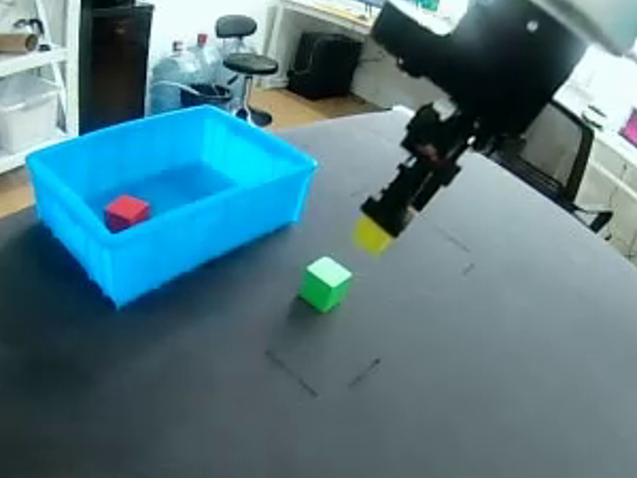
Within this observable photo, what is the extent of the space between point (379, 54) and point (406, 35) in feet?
9.923

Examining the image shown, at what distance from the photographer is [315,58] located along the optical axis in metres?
2.823

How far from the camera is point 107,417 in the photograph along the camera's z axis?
0.243m

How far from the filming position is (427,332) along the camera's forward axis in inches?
15.18

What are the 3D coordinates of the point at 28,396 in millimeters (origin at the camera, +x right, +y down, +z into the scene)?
(-192, 96, 237)

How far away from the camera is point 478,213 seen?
618 mm

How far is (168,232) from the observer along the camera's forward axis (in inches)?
12.66

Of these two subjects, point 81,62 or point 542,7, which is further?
point 81,62

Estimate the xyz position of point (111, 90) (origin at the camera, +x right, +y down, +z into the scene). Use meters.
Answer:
(-0.924, -0.732, 1.843)

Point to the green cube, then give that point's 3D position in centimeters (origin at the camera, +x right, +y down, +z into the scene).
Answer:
(325,281), at (0.6, 3.4, 36.1)

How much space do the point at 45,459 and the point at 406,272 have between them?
0.363 meters

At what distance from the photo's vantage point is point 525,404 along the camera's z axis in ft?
1.131

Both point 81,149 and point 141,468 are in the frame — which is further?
point 81,149

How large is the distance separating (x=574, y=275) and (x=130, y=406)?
1.928 feet

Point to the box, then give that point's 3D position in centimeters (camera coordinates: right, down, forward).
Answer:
(190, 239), at (-10.1, -0.2, 34.6)

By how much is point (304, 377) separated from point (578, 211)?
1482 millimetres

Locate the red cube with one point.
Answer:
(130, 213)

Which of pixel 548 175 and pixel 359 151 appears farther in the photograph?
pixel 548 175

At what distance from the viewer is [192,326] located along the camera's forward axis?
323mm

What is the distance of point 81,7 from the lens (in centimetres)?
155.9
